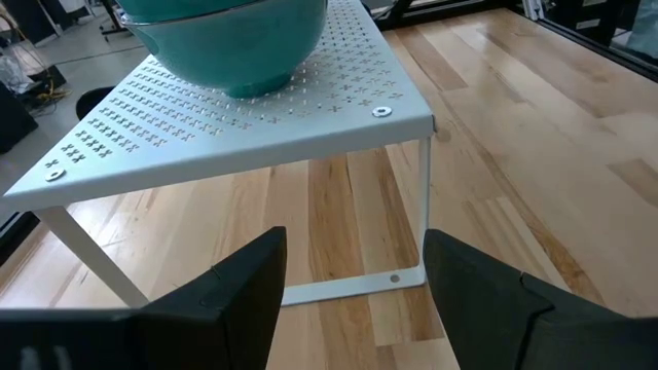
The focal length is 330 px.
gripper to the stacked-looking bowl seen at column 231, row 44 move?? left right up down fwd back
left: 5.7 cm, then up: 6.5 cm, then forward: 7.2 cm
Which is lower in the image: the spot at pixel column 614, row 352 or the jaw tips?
the spot at pixel column 614, row 352
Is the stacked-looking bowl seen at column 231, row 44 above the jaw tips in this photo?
yes
